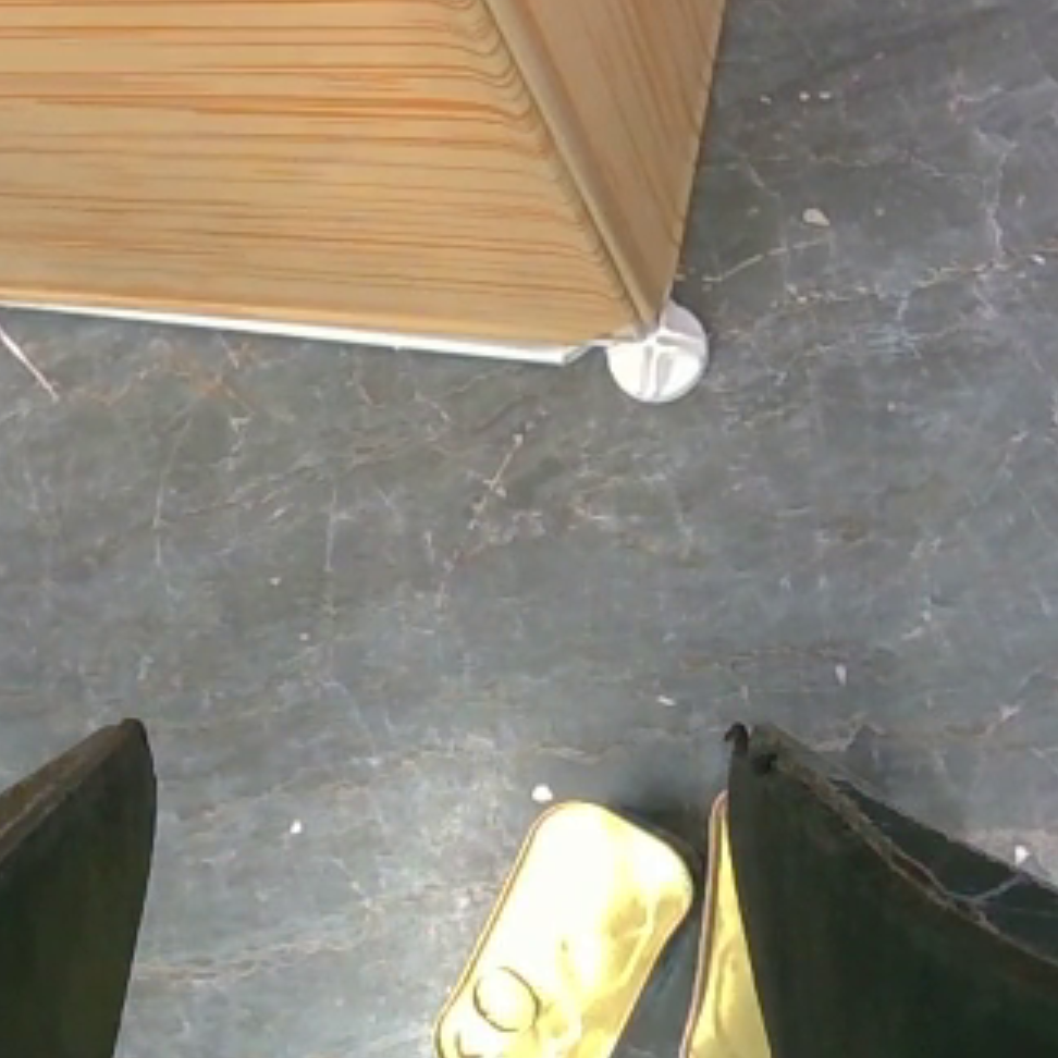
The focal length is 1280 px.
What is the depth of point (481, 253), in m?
0.39
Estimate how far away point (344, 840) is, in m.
0.48
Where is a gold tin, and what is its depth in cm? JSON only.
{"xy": [592, 906], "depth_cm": 39.8}
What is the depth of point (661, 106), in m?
0.40
